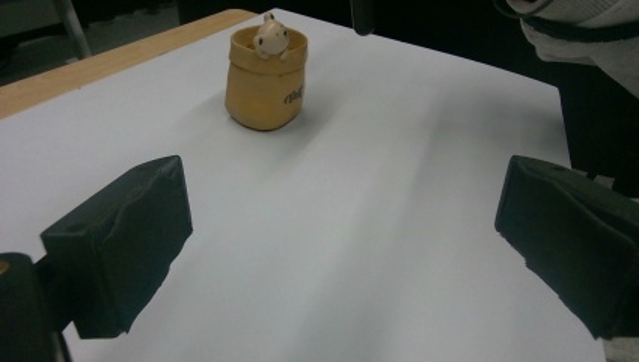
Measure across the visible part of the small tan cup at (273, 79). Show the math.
Real size ≈ 7.3 cm
Edges: (227, 75), (304, 82)
Size in pixels = √((304 − 227)² + (82 − 75)²) = 77 px
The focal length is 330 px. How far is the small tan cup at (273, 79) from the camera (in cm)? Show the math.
Distance = focal length × real size ÷ size in pixels = 330 × 7.3 ÷ 77 = 31.3 cm
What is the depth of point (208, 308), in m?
0.194
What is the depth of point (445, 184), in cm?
30.2
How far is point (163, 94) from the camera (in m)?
0.362
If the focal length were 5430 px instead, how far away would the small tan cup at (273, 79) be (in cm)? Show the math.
Distance = focal length × real size ÷ size in pixels = 5430 × 7.3 ÷ 77 = 514.8 cm
